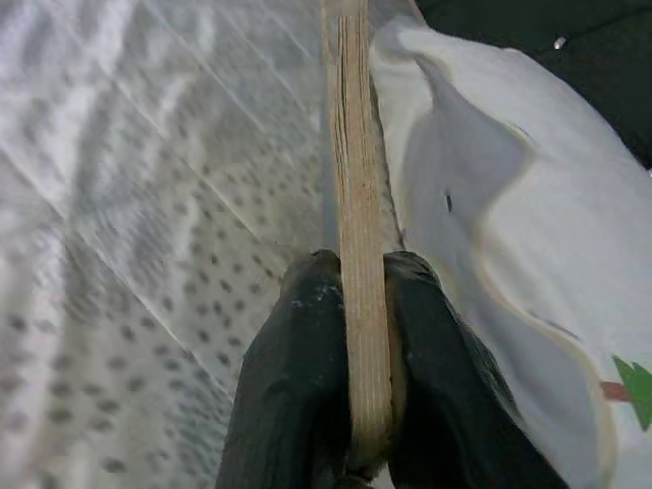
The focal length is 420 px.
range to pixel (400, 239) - 42 cm
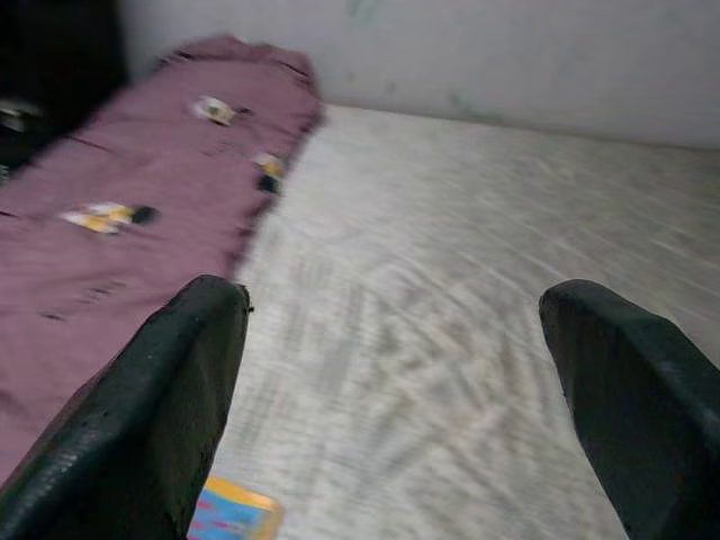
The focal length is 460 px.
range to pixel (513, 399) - 55 cm
